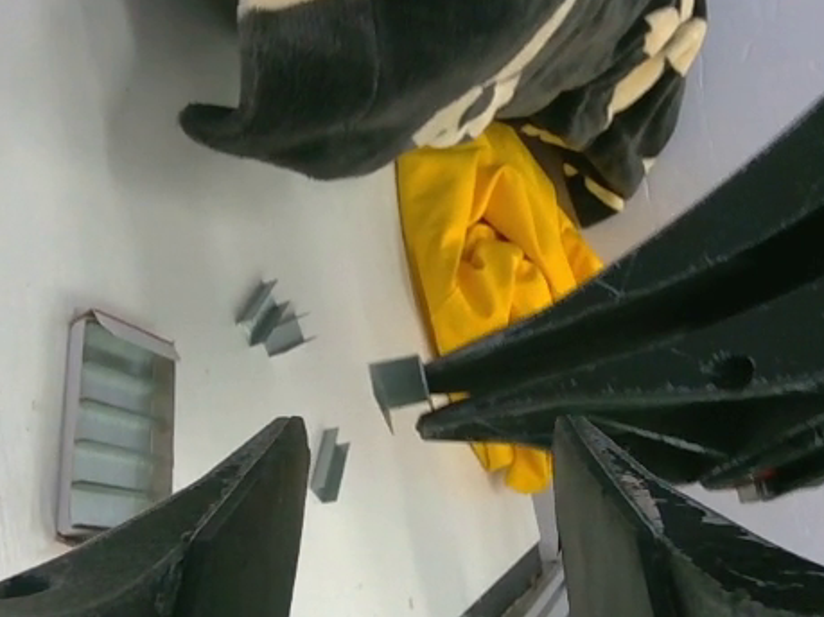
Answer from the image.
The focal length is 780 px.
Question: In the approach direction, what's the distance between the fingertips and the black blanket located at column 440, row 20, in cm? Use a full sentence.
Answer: The along-axis distance from the fingertips to the black blanket located at column 440, row 20 works out to 17.9 centimetres.

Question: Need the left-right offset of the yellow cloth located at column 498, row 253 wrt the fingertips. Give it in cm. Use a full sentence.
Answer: The arm's lateral step to align the jaws with the yellow cloth located at column 498, row 253 is 4.6 centimetres to the right.

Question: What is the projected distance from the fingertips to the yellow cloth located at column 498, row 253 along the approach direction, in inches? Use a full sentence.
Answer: In the pointing direction, the distance still to close between the jaws and the yellow cloth located at column 498, row 253 is 12.7 inches.

